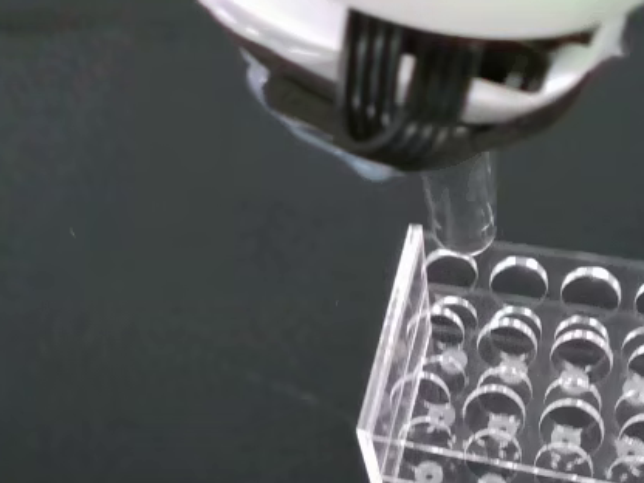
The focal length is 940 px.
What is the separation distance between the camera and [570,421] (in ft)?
1.187

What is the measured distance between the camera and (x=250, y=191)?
45.1 cm

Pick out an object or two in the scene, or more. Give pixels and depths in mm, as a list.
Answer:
- rack [579,398]: 366 mm

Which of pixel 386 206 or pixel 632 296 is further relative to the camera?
pixel 386 206

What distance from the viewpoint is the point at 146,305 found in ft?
1.389

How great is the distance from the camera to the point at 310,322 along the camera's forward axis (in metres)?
0.407

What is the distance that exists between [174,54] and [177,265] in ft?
0.438

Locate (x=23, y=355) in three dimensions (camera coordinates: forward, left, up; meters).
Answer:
(0.418, 0.131, -0.050)

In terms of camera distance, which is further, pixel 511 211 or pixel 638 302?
pixel 511 211

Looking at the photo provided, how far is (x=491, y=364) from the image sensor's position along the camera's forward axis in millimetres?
377

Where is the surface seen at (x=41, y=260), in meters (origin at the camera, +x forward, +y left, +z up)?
(0.445, 0.131, -0.009)

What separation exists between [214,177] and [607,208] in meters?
0.183

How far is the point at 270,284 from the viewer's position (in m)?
0.421

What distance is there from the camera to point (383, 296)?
0.410 meters

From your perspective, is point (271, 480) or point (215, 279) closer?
point (271, 480)

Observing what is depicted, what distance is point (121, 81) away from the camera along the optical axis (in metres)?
0.502

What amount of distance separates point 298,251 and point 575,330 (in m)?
0.127

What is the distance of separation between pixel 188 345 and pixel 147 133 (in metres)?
0.126
